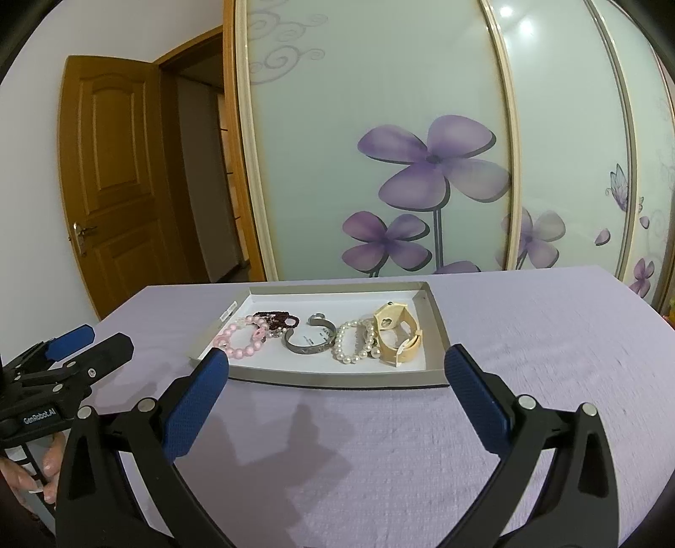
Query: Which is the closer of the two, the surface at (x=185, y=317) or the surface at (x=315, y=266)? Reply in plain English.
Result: The surface at (x=185, y=317) is nearer the lens.
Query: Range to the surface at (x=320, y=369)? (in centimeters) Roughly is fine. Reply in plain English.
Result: Looks like 27 cm.
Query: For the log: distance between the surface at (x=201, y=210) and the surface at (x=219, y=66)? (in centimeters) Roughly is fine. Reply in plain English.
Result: Roughly 134 cm in a straight line.
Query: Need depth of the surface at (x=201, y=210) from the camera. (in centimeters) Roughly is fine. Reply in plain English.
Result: 192 cm from the camera.
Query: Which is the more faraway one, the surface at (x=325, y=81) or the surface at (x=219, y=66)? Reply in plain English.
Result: The surface at (x=219, y=66) is further away.
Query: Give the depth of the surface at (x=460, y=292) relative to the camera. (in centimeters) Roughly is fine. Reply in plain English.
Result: The depth is 39 cm.
